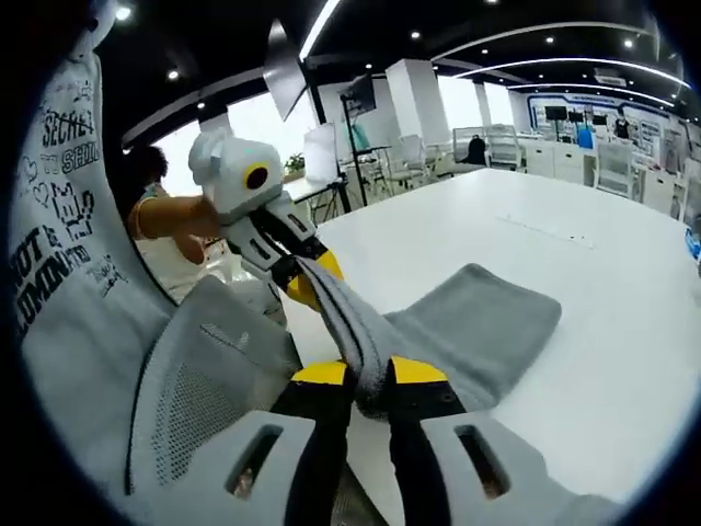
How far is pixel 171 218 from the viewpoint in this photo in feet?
0.722

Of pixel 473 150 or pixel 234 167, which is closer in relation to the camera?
pixel 234 167

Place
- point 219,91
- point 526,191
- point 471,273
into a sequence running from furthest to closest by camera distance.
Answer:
1. point 219,91
2. point 526,191
3. point 471,273

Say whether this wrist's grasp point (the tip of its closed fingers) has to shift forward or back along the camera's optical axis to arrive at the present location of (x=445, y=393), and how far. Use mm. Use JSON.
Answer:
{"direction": "back", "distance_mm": 57}

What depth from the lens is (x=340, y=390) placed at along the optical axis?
0.246 feet

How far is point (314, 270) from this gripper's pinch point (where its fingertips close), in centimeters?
8.0

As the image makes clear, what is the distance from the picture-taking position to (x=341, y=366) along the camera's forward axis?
0.093 m

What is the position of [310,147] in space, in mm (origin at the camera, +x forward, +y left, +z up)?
(1023, 250, 524)

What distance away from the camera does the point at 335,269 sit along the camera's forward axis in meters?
0.215

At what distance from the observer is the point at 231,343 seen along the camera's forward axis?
24.4cm

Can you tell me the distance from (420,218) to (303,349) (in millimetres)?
496

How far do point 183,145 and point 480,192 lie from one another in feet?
17.257

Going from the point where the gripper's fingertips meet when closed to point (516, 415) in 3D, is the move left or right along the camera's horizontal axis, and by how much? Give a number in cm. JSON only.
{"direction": "right", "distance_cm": 14.9}

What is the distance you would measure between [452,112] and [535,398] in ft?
19.706

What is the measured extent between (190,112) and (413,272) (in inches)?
217.01

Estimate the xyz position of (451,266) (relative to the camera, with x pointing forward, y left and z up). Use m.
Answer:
(0.419, -0.171, -0.022)

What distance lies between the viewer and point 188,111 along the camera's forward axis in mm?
3104

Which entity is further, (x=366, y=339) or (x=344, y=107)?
(x=344, y=107)

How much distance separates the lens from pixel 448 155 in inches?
121.44

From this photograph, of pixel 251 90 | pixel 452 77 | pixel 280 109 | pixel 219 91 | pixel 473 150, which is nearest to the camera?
pixel 280 109

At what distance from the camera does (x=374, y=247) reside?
570 millimetres

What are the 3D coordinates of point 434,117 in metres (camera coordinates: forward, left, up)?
(3.982, -1.478, 2.812)

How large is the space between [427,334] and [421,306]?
5.3 centimetres

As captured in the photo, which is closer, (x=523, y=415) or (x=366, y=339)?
(x=366, y=339)

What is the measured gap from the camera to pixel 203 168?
153 millimetres

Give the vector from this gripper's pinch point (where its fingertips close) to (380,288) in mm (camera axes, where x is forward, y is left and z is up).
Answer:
(288, -22, -5)

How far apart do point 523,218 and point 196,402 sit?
0.738 meters
